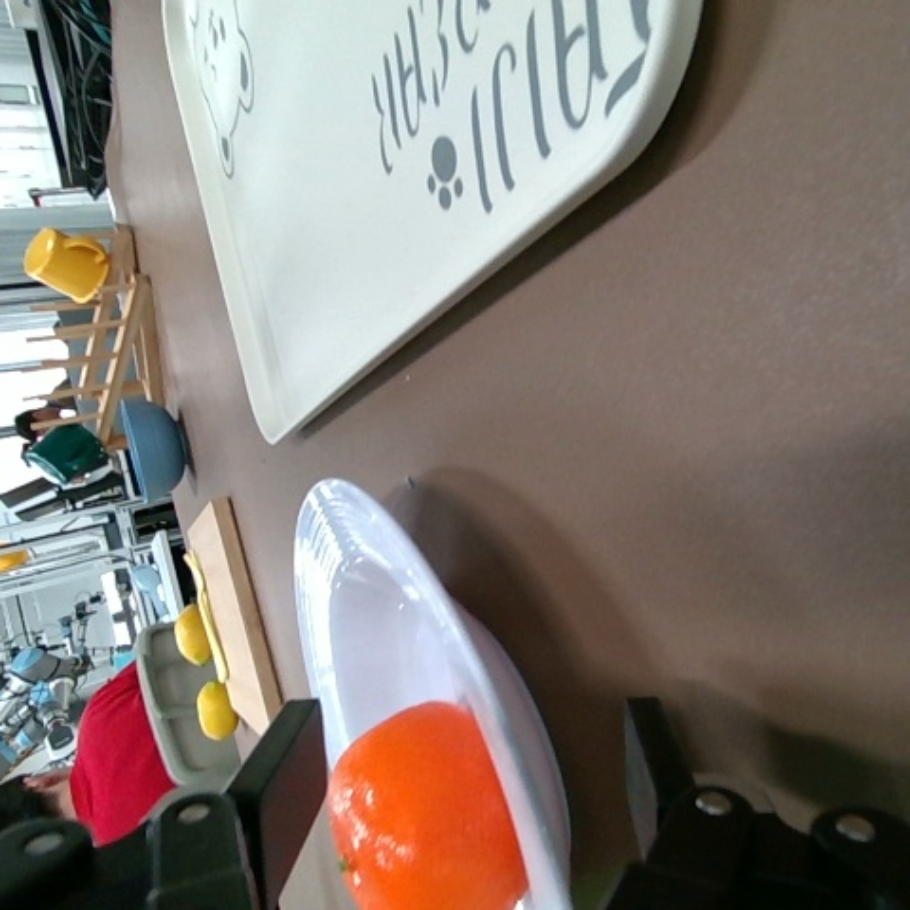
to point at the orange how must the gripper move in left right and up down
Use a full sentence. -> The sideways and vertical offset from the gripper's axis to the orange is 0.017m to the left and 0.052m down.
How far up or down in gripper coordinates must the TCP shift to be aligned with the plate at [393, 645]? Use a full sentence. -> The up/down move of the end effector in its own frame that lines it up with the plate at [393, 645] is 0.033m down.
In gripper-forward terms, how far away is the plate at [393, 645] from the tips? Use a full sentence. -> Ignoring sideways offset, the plate at [393, 645] is ahead of the fingertips along the gripper's axis by 0.136m.
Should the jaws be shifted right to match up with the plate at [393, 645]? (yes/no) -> No
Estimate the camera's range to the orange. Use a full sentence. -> Relative to the camera, the orange sits at a depth of 0.212m.
